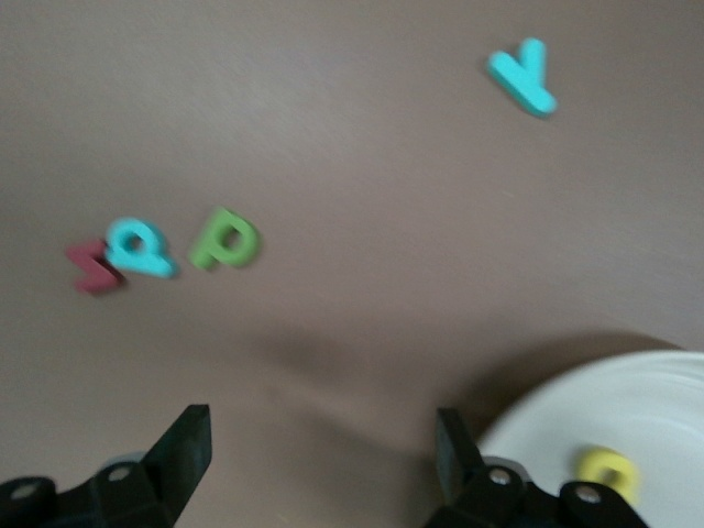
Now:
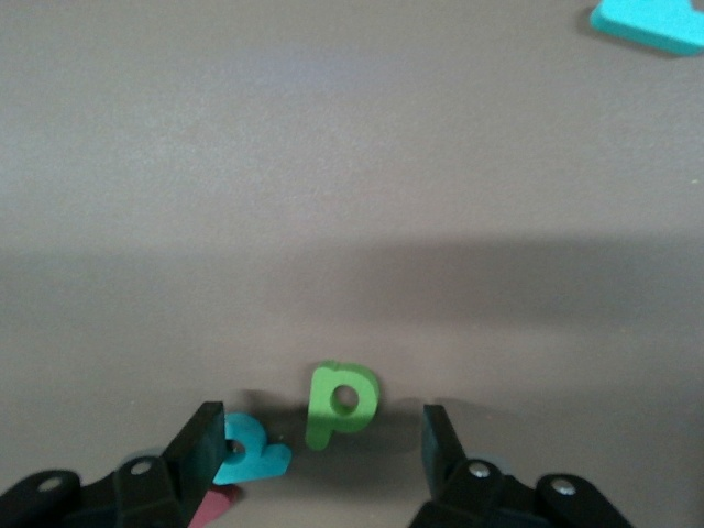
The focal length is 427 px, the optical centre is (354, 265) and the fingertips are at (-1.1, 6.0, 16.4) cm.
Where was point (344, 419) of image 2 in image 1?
[226, 253]
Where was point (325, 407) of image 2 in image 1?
[213, 237]
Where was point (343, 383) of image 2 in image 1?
[232, 225]
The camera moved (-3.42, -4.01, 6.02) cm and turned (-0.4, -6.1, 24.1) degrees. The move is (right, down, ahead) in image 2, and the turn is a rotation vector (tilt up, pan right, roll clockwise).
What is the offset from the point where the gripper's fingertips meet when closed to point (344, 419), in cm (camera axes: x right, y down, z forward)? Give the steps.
In image 1: (226, 253)
Lens distortion: small
Corrected for the turn = (226, 253) rotated by (0.4, 6.1, -24.1) degrees = (278, 293)
Disparity in y = 293 - 419 = -126 px
Pixels from centre = 293 - 265 = 28 px
Depth = (focal length * move down - pixels from centre * move ahead) / disparity = (427 * (-4.01) - 28 * 6.02) / (-126) = (-1712.27 - 168.56) / (-126) = -1880.83 / (-126) = 14.9 cm
Right of the camera = (x - centre x) * depth / focal length = (344 - 354) * 14.9 / 427 = -0.3 cm
Down from the camera = (y - centre y) * depth / focal length = (419 - 265) * 14.9 / 427 = 5.4 cm
Offset = (right, down, depth) - fingertips = (-0.3, 5.4, 14.9) - (-1.1, 6.0, 16.4) = (0.8, -0.6, -1.5) cm
If I closed now, would that point be between the fingertips? yes
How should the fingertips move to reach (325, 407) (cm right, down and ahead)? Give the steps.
In image 1: (213, 237)
Lens distortion: small
Corrected for the turn = (213, 237) rotated by (0.4, 6.1, -24.1) degrees = (261, 284)
Disparity in y = 284 - 407 = -123 px
Pixels from centre = 284 - 265 = 19 px
Depth = (focal length * move down - pixels from centre * move ahead) / disparity = (427 * (-4.01) - 19 * 6.02) / (-123) = (-1712.27 - 114.38) / (-123) = -1826.65 / (-123) = 14.9 cm
Right of the camera = (x - centre x) * depth / focal length = (325 - 354) * 14.9 / 427 = -1.0 cm
Down from the camera = (y - centre y) * depth / focal length = (407 - 265) * 14.9 / 427 = 5.0 cm
Offset = (right, down, depth) - fingertips = (-1.0, 5.0, 14.9) - (-1.1, 6.0, 16.4) = (0.1, -1.0, -1.5) cm
If I closed now, would that point be between the fingertips? maybe
